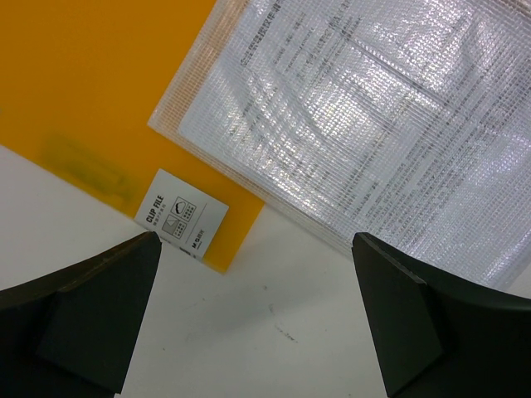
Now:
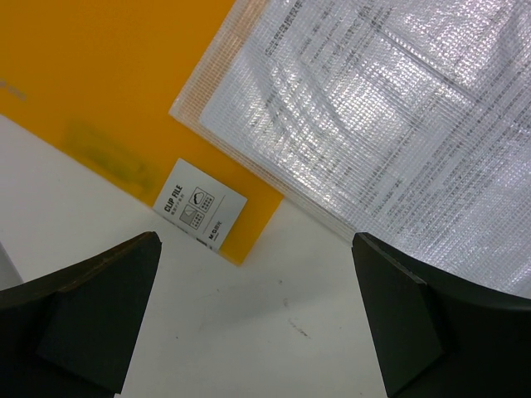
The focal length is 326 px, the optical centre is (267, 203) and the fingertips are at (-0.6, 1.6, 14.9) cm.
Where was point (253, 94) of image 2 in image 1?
[230, 103]
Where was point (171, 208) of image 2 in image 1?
[153, 219]
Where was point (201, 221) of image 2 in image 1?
[183, 231]
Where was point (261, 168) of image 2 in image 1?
[241, 176]
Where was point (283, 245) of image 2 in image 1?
[266, 251]
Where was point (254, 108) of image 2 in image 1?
[232, 117]
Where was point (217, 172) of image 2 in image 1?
[198, 181]
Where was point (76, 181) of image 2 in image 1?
[55, 195]
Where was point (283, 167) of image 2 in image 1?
[262, 174]
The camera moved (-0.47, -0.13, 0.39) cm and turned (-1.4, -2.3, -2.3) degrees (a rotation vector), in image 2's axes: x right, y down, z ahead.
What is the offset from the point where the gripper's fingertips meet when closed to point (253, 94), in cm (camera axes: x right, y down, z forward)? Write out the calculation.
In image 1: (230, 103)
Lens distortion: small
Corrected for the turn = (230, 103) rotated by (1.4, 2.3, 2.3) degrees = (247, 93)
Disparity in x = 247 − 253 = -6 px, too small to triangulate
Depth by eye ≈ 26.4 cm
Right of the camera = (x − centre x) × depth / focal length = (253 − 267) × 26.4 / 326 = -1.1 cm
Down from the camera = (y − centre y) × depth / focal length = (94 − 203) × 26.4 / 326 = -8.8 cm
From the fingertips = (right, down, depth) − fingertips = (-1.1, -8.8, 26.4) − (-0.6, 1.6, 14.9) = (-0.5, -10.4, 11.5) cm
Between the fingers? no
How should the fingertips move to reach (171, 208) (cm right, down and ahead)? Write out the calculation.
In image 1: (153, 219)
Lens distortion: small
Corrected for the turn = (153, 219) rotated by (1.4, 2.3, 2.3) degrees = (167, 207)
Disparity in x = 167 − 171 = -4 px, too small to triangulate
Depth by eye ≈ 28.8 cm
Right of the camera = (x − centre x) × depth / focal length = (171 − 267) × 28.8 / 326 = -8.5 cm
Down from the camera = (y − centre y) × depth / focal length = (208 − 203) × 28.8 / 326 = 0.4 cm
From the fingertips = (right, down, depth) − fingertips = (-8.5, 0.4, 28.8) − (-0.6, 1.6, 14.9) = (-7.9, -1.2, 13.9) cm
Between the fingers? no
